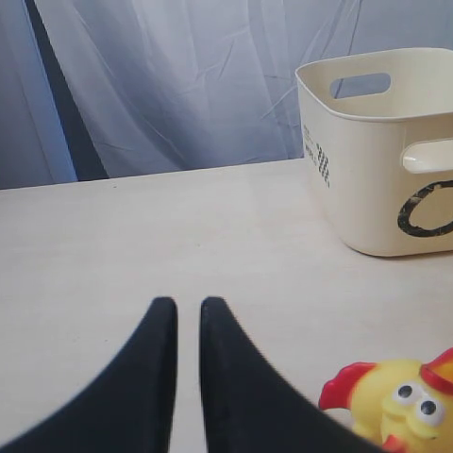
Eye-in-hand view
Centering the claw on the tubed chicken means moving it 0.111 m to the right and 0.103 m down.
